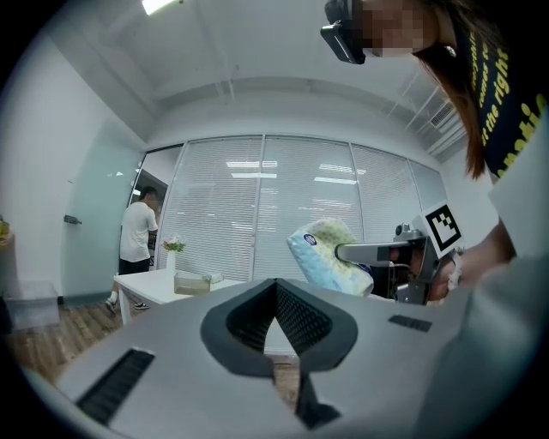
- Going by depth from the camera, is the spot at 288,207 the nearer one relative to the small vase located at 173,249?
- No
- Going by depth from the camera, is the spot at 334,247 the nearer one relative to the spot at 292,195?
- Yes
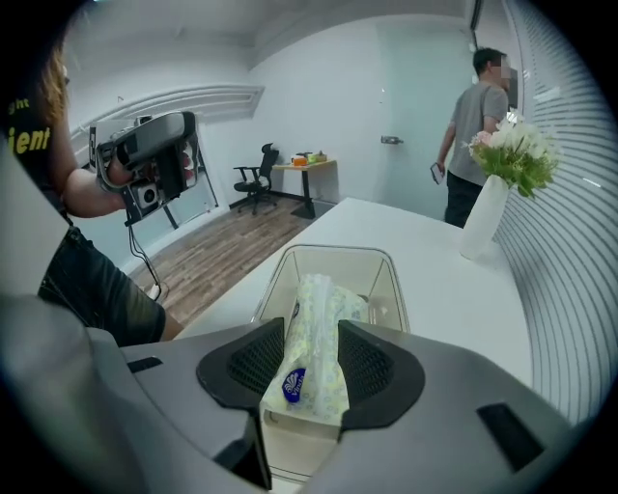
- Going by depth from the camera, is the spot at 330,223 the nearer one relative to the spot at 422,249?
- No
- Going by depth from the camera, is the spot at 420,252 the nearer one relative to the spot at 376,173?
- Yes
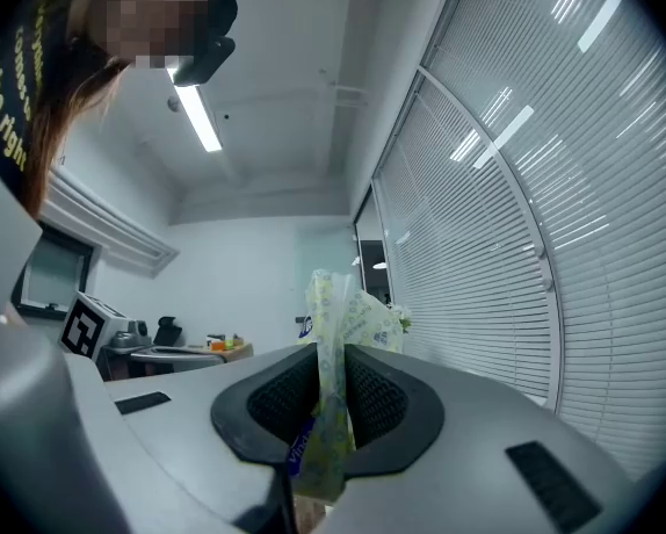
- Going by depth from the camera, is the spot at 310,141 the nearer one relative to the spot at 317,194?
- Yes
